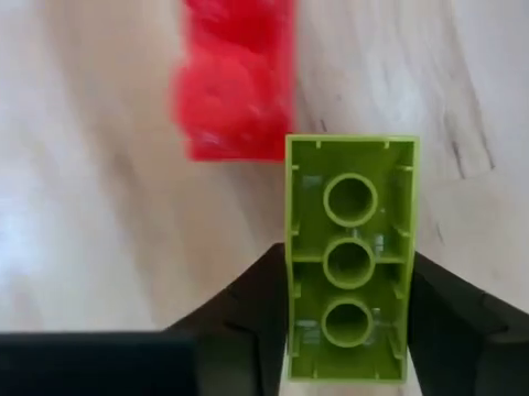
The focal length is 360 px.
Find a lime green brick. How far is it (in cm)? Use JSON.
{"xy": [349, 172], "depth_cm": 9.7}
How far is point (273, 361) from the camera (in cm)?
7.7
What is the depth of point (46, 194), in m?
0.128
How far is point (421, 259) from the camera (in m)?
0.096
